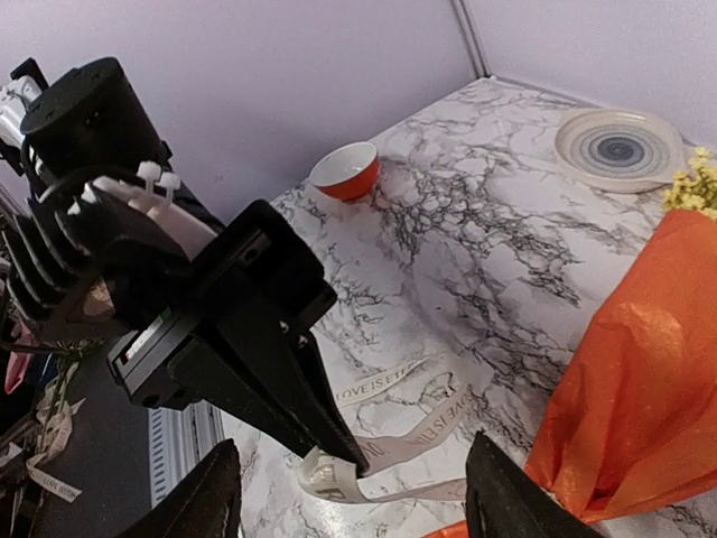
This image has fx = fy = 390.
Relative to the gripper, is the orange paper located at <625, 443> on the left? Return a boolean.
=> False
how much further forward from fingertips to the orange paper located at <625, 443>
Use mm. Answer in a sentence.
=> Moving straight along its axis, the tool tip reaches the level of the orange paper located at <625, 443> after 67 mm.
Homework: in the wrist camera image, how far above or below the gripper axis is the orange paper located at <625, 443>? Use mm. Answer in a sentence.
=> The TCP, moving up or down in the tool frame to center on the orange paper located at <625, 443>, needs to go 115 mm down.
